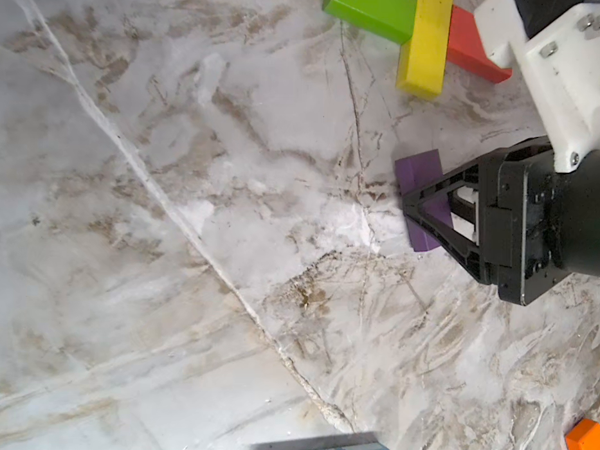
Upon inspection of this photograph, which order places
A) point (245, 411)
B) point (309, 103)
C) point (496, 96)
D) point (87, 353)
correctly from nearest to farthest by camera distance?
1. point (87, 353)
2. point (245, 411)
3. point (309, 103)
4. point (496, 96)

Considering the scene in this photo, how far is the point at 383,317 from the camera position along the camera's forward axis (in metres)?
0.286

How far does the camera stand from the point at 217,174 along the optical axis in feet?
0.839

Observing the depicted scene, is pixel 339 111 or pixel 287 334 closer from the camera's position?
pixel 287 334

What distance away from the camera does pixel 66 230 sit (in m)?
0.227

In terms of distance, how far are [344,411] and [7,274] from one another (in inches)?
7.83

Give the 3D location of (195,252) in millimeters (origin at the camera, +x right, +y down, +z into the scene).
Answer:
(-57, 16, 247)

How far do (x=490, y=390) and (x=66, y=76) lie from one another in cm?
33.4

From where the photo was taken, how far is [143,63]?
0.248m

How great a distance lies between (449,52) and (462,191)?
9.7cm

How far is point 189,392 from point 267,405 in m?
0.046

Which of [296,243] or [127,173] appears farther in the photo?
[296,243]

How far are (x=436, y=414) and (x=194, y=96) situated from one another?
0.253m

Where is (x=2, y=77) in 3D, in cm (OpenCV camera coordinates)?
(-14.0, -6.4, 22.5)

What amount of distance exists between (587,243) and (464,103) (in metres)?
0.163

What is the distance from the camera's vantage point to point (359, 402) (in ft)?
0.901

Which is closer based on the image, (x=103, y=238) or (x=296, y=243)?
(x=103, y=238)

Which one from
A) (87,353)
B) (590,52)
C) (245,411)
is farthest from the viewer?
(245,411)

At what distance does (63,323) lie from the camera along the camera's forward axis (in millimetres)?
222

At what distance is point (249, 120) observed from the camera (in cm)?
26.5

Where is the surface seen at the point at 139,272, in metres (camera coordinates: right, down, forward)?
(-0.085, 0.025, 0.237)

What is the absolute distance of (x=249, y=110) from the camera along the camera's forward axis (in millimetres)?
266

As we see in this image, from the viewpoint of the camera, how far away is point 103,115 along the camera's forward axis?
238mm
